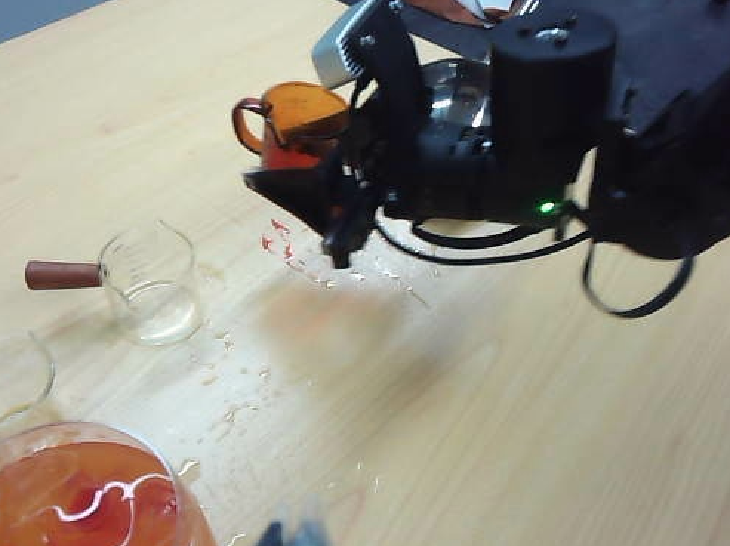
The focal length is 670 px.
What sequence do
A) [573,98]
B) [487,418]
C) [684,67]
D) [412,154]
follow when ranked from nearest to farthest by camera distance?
1. [573,98]
2. [412,154]
3. [487,418]
4. [684,67]

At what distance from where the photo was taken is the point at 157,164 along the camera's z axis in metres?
0.58

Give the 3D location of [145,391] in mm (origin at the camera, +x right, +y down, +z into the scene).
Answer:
(-139, 75, 424)

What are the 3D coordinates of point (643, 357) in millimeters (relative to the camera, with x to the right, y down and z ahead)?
(195, 59, 476)

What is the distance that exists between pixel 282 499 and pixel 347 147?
208 millimetres

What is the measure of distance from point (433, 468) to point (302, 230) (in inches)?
8.69

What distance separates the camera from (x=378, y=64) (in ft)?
1.17

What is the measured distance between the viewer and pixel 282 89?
1.383 ft

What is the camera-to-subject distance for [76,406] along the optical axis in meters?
0.41

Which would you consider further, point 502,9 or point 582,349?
point 502,9

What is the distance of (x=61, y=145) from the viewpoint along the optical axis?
23.04 inches

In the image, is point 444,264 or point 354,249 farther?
point 444,264

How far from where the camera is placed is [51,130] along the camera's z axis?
59.7cm

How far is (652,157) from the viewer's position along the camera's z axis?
0.34 m

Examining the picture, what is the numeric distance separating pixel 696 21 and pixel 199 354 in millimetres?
2810

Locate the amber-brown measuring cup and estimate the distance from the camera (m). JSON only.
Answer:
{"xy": [299, 116], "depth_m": 0.407}

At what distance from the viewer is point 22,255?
1.625 feet

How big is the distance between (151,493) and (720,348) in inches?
16.95
